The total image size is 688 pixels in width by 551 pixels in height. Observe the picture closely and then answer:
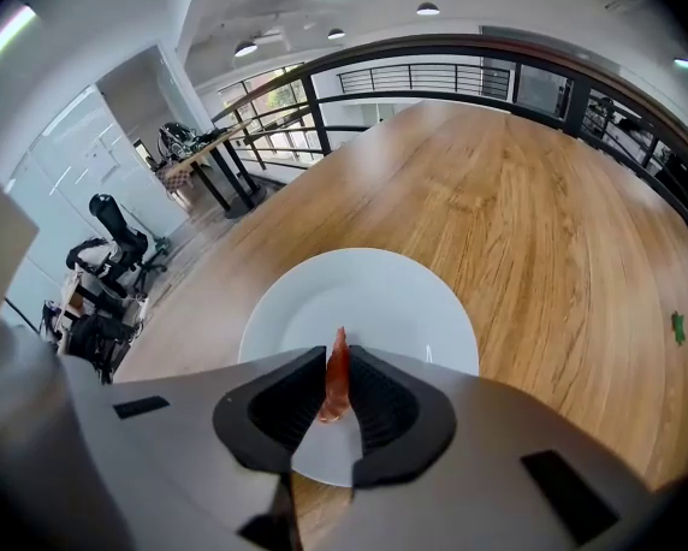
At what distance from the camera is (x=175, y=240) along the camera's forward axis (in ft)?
6.05

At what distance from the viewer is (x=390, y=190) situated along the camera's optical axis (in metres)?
0.18

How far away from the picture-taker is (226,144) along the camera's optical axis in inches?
53.48

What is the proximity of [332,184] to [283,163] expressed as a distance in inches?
78.62

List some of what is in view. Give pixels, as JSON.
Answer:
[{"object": "small orange-red shrimp", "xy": [336, 375]}, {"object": "white plate", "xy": [397, 310]}, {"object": "wooden table", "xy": [531, 224]}]

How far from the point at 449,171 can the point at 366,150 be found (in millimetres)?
140

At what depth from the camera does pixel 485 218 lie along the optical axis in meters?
0.14

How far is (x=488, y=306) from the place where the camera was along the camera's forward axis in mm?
104

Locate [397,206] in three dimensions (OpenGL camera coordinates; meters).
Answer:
(0.054, 0.069, -0.170)

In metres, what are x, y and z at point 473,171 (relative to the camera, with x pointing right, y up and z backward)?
(0.157, 0.122, -0.172)

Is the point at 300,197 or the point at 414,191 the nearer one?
the point at 414,191

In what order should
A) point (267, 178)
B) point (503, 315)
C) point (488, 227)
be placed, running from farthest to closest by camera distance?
point (267, 178)
point (488, 227)
point (503, 315)

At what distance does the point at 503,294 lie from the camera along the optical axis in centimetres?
10.4

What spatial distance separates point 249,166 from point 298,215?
2804 mm

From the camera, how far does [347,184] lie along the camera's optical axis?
0.692ft

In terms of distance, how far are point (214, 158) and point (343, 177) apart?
69.20 inches

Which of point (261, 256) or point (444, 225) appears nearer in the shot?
point (444, 225)

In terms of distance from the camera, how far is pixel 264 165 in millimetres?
2014
